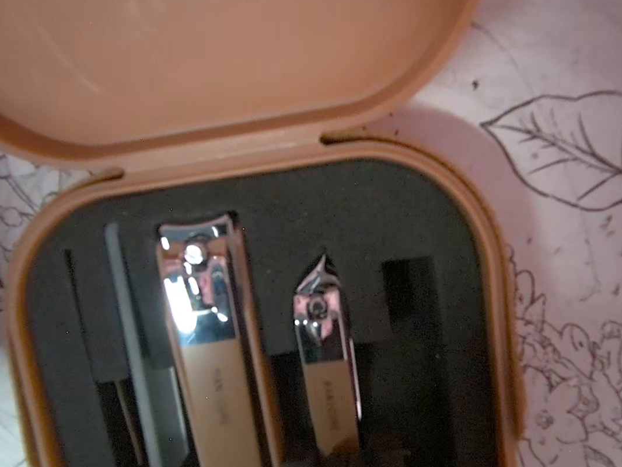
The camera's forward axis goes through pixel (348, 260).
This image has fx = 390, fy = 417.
Compute the position of the grey file relative to the camera in centimeters. Axis convention: x right, y down, z forward.
(-4.4, 3.0, 8.7)
